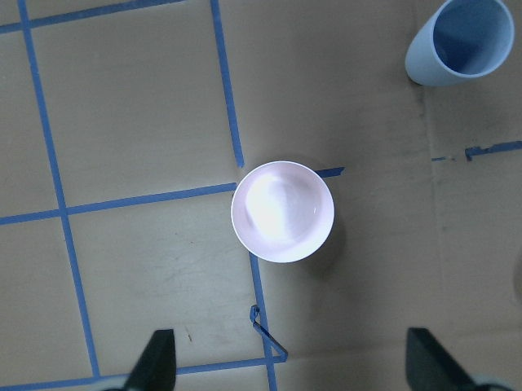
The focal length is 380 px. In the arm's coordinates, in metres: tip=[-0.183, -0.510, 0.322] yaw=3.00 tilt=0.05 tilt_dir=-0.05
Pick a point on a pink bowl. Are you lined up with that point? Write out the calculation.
Pink bowl: at (282, 211)
Where the gripper would land: (285, 214)
Error right in the image ≈ -0.004 m
Error up in the image ≈ 0.004 m
Image right, in the arm's axes = (cos(yaw), sin(yaw)) = (cos(3.00), sin(3.00)) = (-0.990, 0.141)
Image up, in the arm's axes = (-sin(yaw), cos(yaw)) = (-0.141, -0.990)
Move = error right × image right + error up × image up = -0.004 × (-0.990, 0.141) + 0.004 × (-0.141, -0.990) = (0.003, -0.005) m
Goal = tip + move = (-0.183, -0.510) + (0.003, -0.005) = (-0.180, -0.515) m
Distance to move = √(0.003² + (-0.005)²) = 0.006 m
Lined up (within 0.02 m)? 0.006 < 0.02, so yes
